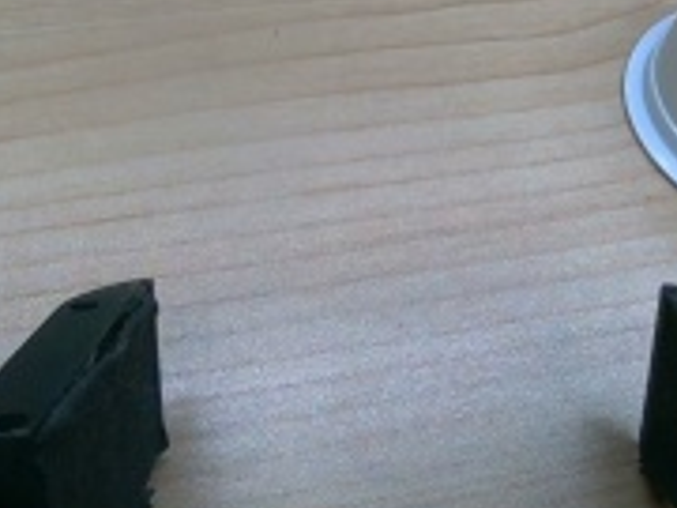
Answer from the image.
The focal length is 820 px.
How far away from the viewer does the spot at pixel (62, 476) sit? Tell me briefly. -> About 66 millimetres.
For the spot at pixel (148, 423) and the spot at pixel (656, 190), whose distance to the camera is larger? Tell me briefly. -> The spot at pixel (656, 190) is deeper.
Which is nearer to the camera, would you say: the spot at pixel (675, 483) or the spot at pixel (283, 295)? Tell me briefly. -> The spot at pixel (675, 483) is in front.
What is the depth value of the spot at pixel (58, 257)? Tell me briefly. -> Approximately 122 millimetres.
What's the distance from my viewpoint to the spot at pixel (494, 186)? Tell me briefly. -> Somewhere near 131 millimetres.
